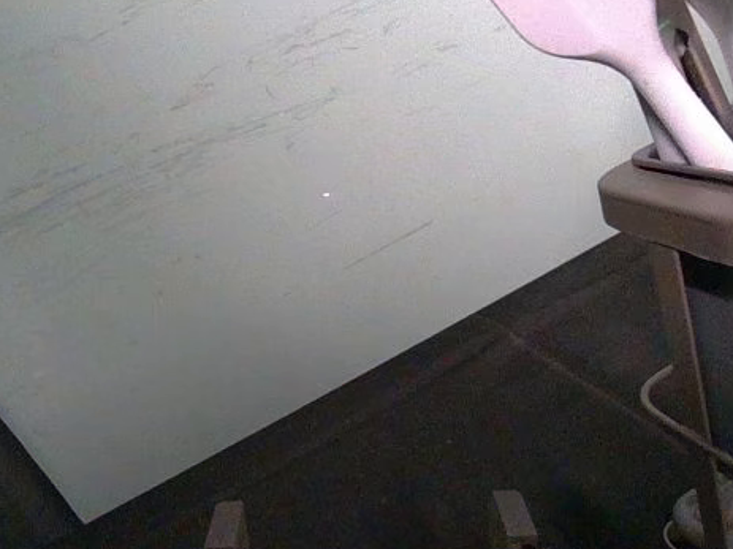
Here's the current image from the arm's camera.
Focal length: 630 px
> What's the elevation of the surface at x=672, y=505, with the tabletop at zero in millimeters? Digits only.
0
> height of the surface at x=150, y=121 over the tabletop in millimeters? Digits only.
197
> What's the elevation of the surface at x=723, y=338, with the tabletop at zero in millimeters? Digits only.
165
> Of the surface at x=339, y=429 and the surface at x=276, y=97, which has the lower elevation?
surface at x=339, y=429
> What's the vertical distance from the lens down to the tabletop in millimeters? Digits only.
348
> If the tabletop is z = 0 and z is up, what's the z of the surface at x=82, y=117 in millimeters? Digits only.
224
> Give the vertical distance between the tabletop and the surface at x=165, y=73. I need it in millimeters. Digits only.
231
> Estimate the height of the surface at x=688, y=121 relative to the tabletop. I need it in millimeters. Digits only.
250
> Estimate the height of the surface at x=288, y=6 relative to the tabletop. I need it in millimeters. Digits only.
245
